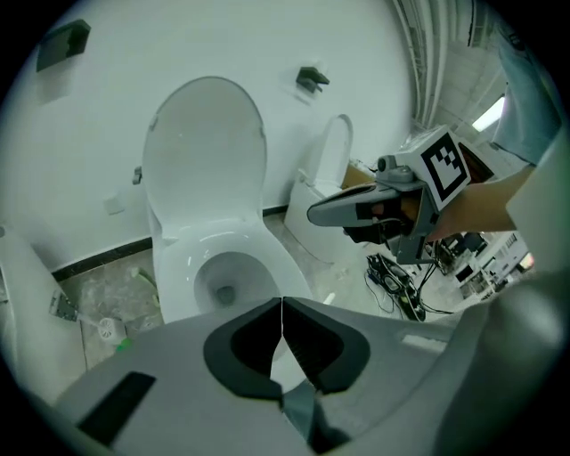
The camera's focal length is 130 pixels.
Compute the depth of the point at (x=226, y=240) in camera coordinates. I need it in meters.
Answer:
0.403 m
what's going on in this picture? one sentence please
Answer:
a gripper with black fingertips is in front of an open toilet by a plain wall, with a second hand-held gripper on the right and cables on the floor behind it.
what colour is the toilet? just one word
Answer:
white
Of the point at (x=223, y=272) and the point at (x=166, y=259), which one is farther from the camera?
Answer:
the point at (x=223, y=272)
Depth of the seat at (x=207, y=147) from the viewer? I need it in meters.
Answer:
0.298 m
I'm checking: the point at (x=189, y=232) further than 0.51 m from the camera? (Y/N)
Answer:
N
